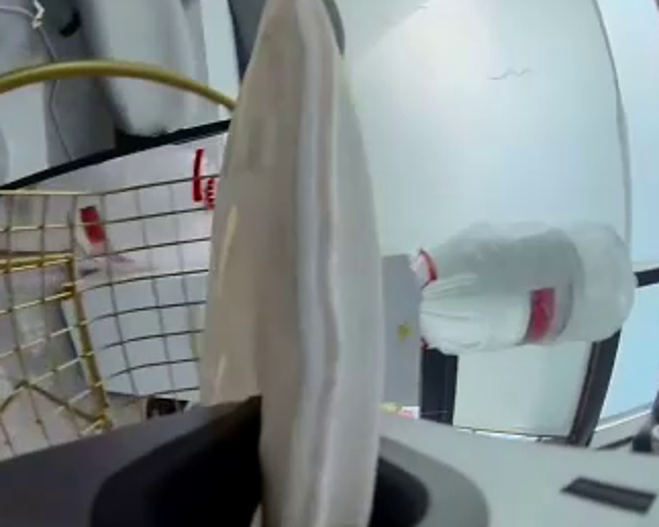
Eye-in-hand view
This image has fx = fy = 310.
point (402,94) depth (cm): 106
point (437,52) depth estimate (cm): 101
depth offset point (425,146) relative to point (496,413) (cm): -22
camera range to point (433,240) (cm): 117
